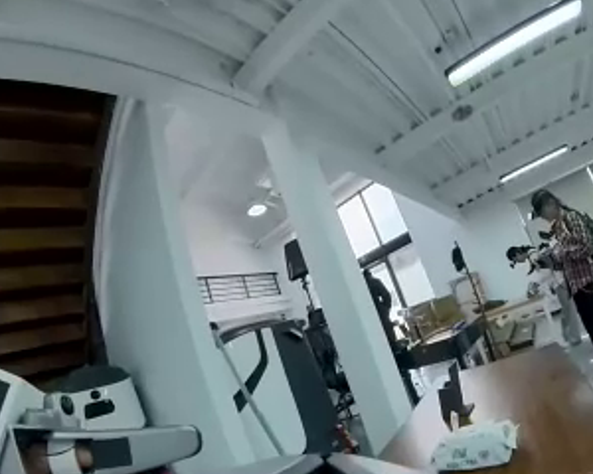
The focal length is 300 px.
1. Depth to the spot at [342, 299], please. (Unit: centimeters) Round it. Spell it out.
one hundred sixty-five centimetres
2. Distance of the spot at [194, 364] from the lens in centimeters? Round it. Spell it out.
one hundred twelve centimetres
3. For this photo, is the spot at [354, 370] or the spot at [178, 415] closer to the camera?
the spot at [178, 415]
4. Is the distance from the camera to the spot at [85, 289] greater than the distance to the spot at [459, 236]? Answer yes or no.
no
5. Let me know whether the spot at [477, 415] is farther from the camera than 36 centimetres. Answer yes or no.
yes
